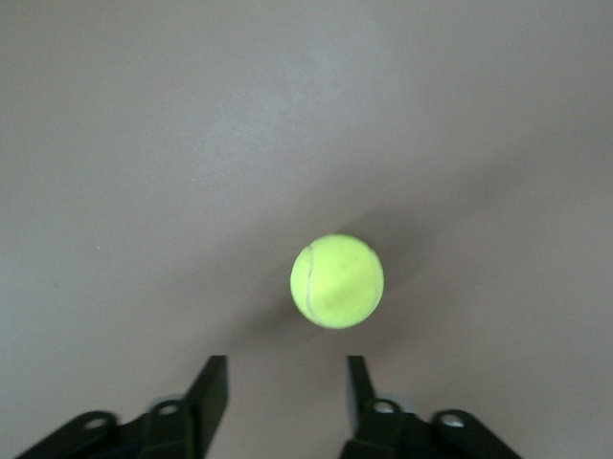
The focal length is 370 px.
[request] Where along the depth axis is the tennis ball, counting from the camera? In inches, please. Format: JSON
[reply] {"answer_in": 9.6}
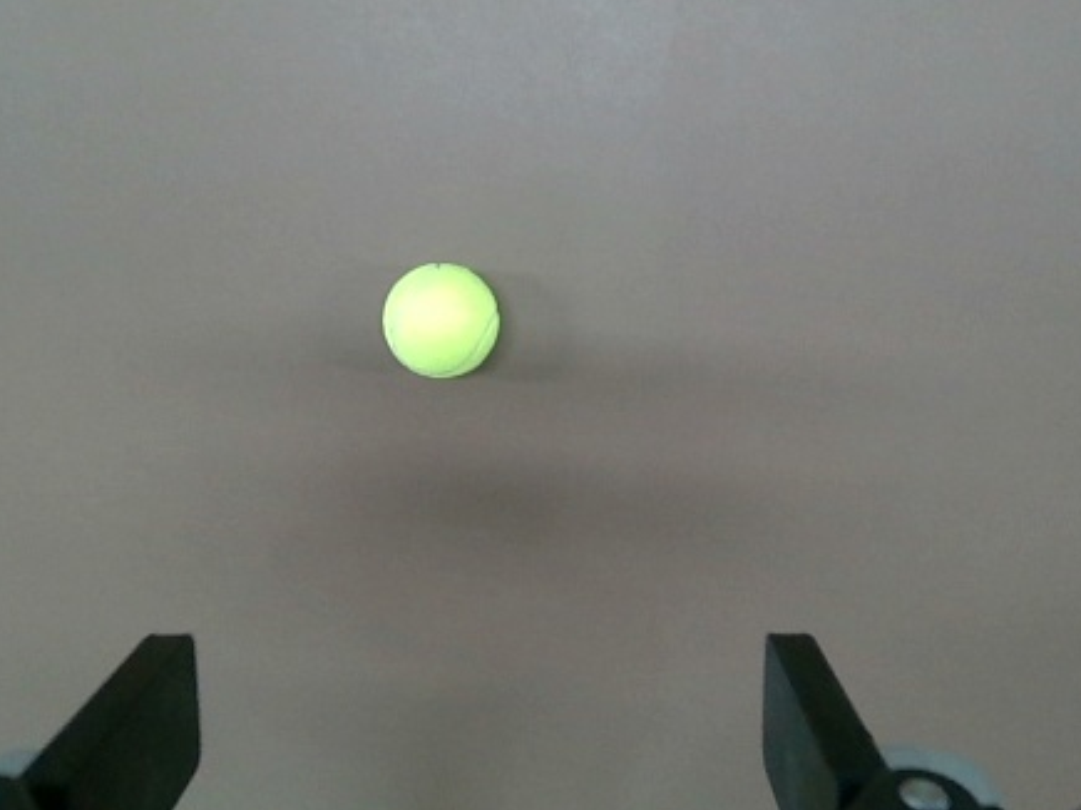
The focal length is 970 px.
[request] Where along the depth axis is the tennis ball, counting from the camera? In inches, please. Format: JSON
[reply] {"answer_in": 20.9}
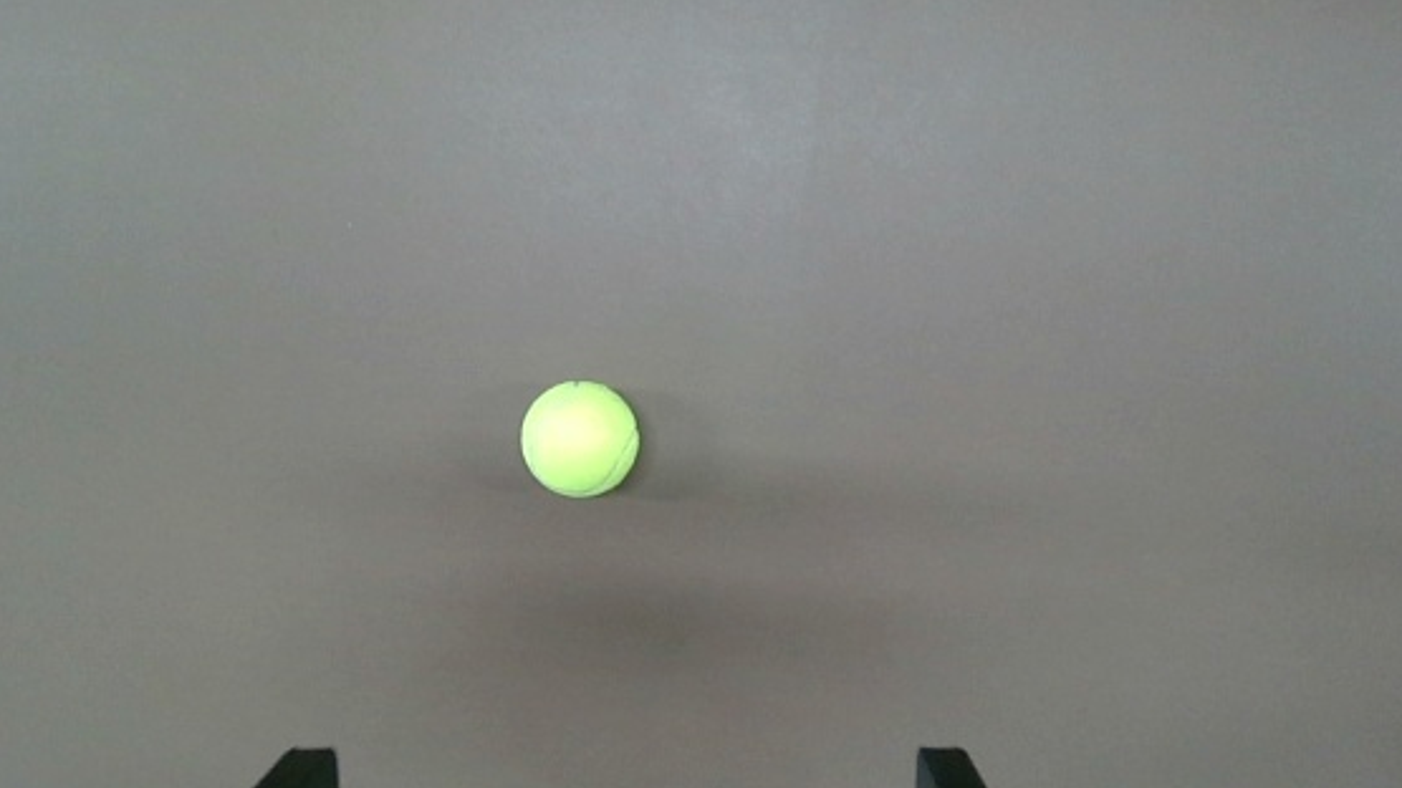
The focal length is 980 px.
[request] Where along the depth axis is the tennis ball, counting from the camera? In inches, please. Format: JSON
[reply] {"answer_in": 21.1}
